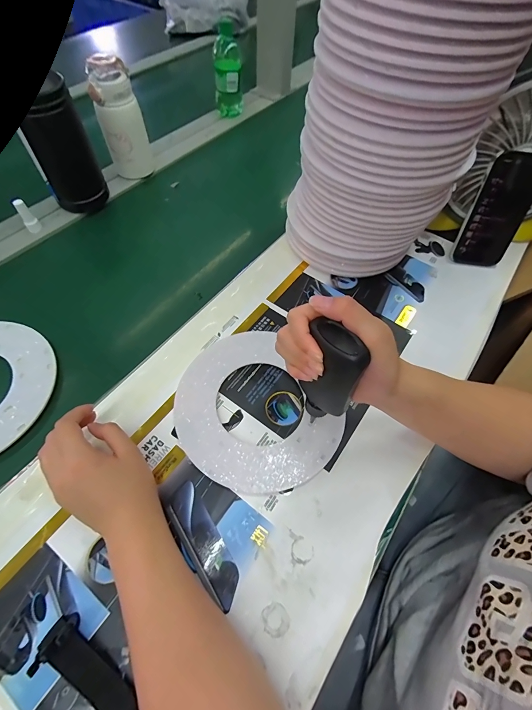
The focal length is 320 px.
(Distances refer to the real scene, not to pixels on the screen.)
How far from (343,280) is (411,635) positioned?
425 millimetres

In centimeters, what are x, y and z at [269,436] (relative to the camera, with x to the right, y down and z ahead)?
(0.4, 9.2, 36.2)

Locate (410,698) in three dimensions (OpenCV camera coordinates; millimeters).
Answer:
(119, 283, 264)

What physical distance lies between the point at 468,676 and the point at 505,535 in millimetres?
106

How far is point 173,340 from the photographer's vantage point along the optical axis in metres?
0.413

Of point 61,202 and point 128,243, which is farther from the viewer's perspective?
point 128,243

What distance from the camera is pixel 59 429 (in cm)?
28.2

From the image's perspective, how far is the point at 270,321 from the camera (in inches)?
17.44

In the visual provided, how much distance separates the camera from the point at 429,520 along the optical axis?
458 mm

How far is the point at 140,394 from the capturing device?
376mm

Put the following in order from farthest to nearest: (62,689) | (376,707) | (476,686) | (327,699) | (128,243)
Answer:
(128,243), (327,699), (376,707), (62,689), (476,686)

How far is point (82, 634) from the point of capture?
0.866 feet

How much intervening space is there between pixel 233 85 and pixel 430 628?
0.951 meters

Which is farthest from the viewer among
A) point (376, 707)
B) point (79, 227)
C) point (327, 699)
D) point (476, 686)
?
point (79, 227)

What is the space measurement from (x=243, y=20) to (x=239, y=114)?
0.645 metres

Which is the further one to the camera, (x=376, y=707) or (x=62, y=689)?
(x=376, y=707)

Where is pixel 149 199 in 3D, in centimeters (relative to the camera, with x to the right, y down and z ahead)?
(-22.0, -29.3, 60.4)

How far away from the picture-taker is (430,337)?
1.426 feet

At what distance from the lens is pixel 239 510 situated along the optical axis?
0.320 m

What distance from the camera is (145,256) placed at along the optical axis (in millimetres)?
641

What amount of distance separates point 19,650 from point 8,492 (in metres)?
0.131

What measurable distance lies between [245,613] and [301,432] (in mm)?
171

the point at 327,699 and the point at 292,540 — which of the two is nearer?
the point at 292,540
